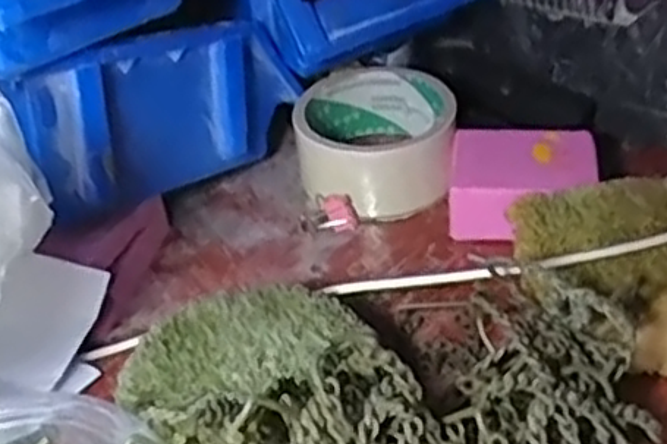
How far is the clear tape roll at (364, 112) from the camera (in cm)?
50.4
